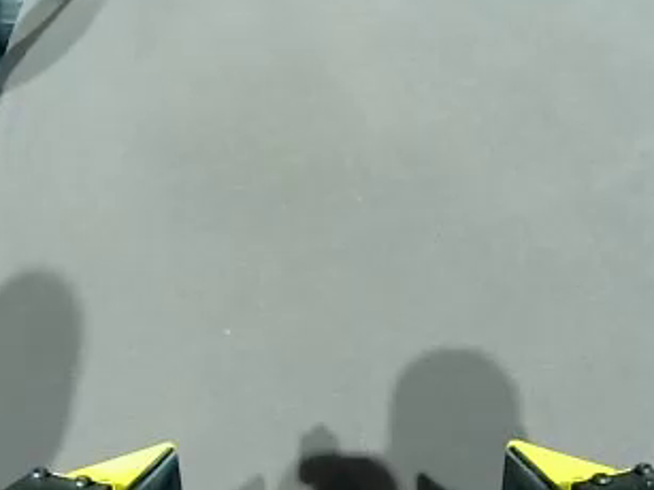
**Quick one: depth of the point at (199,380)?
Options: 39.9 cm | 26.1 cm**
26.1 cm

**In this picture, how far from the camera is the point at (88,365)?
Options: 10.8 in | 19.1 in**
10.8 in

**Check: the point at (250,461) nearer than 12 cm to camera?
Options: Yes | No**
No

